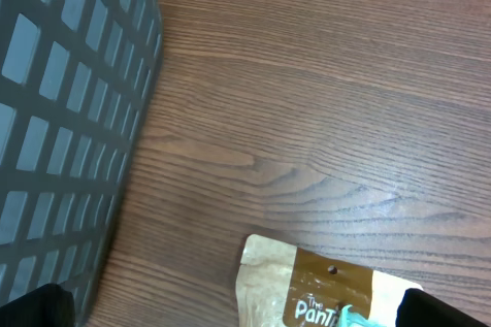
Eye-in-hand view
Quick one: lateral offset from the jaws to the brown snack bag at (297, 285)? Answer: Right by 5.4 centimetres
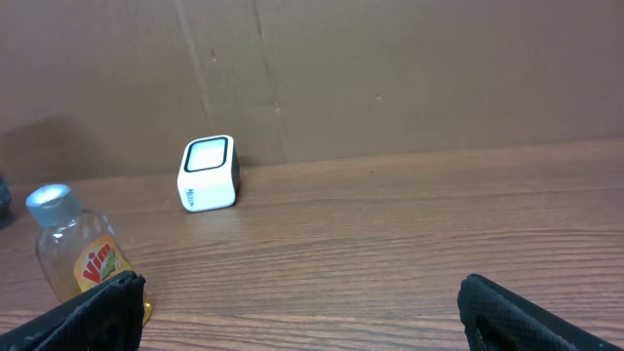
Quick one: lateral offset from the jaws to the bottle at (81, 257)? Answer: Left by 19.6 centimetres
